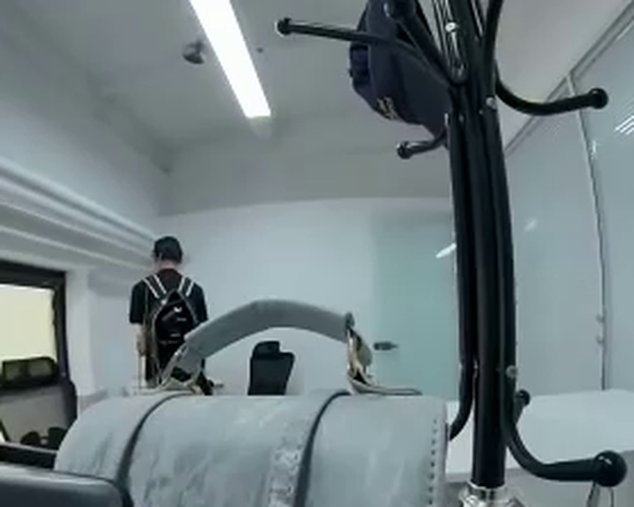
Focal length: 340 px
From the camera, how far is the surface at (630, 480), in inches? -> 27.1 inches
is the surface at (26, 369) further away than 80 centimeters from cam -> yes
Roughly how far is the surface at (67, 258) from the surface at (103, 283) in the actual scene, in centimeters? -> 48.0 centimeters
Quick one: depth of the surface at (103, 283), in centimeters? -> 284.3 centimeters
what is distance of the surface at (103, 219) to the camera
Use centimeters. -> 250.4 centimeters
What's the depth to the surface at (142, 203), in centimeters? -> 337.8 centimeters
